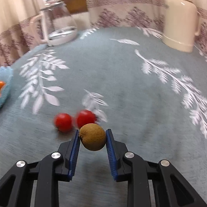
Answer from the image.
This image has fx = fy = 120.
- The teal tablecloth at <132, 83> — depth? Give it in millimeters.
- 217 mm
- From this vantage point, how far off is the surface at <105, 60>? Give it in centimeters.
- 28.0 cm
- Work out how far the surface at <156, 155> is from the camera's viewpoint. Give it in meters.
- 0.127 m
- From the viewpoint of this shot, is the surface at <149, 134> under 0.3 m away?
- yes
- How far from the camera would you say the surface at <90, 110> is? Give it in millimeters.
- 188 mm
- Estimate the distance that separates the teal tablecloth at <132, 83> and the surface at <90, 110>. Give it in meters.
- 0.094 m
